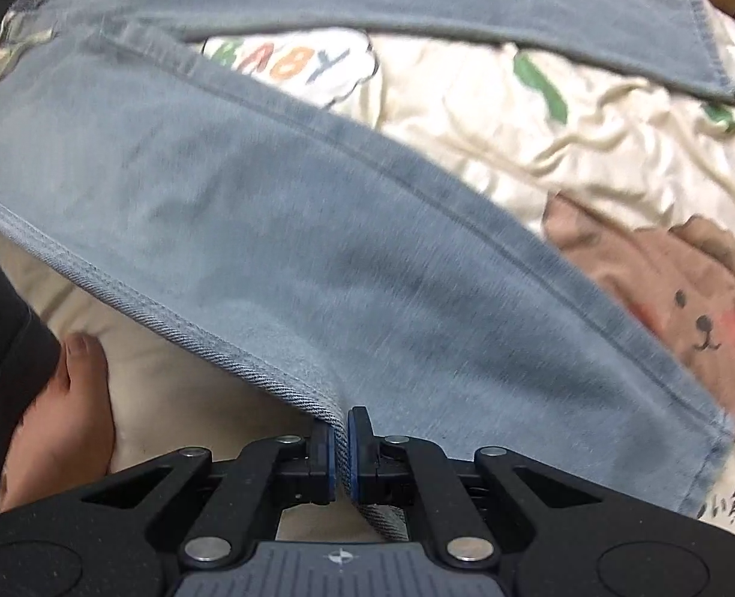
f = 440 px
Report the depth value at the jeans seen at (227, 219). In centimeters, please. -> 28.5 cm
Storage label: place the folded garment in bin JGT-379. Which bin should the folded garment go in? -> JGT-379
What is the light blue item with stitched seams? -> A pair of jeans
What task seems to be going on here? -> Handling or folding clothing
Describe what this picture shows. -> A black gripper pinches the edge of light blue denim jeans spread on a cream sheet with a brown cartoon animal print, with a person's bare foot at the left.
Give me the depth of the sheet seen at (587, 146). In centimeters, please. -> 29.4 cm
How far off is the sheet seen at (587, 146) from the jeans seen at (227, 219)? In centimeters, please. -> 26.8 cm
